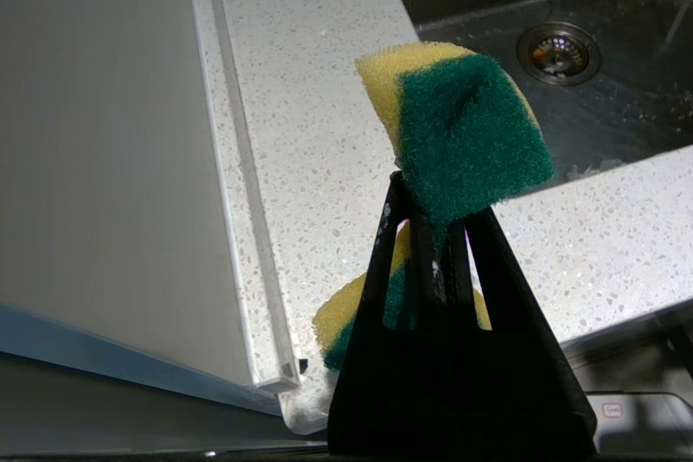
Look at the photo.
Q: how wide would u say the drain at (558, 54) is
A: I'd put it at 11.6 cm.
